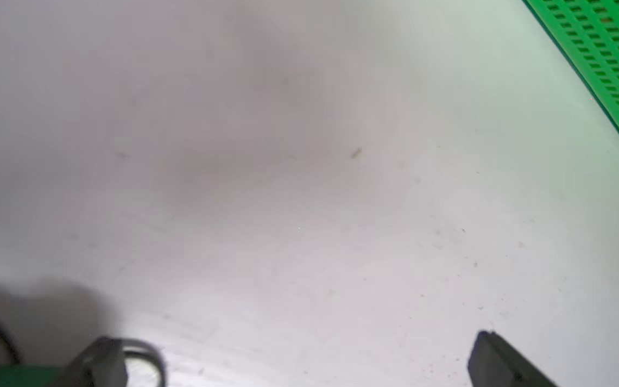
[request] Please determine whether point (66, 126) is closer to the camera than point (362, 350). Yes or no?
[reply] Yes
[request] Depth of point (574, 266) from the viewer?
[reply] Around 27.5 cm
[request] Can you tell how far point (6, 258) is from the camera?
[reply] Around 13.5 cm
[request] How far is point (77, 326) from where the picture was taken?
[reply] Around 14.8 cm
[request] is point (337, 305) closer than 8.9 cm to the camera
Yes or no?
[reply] No
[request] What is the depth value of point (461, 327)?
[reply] Around 23.4 cm
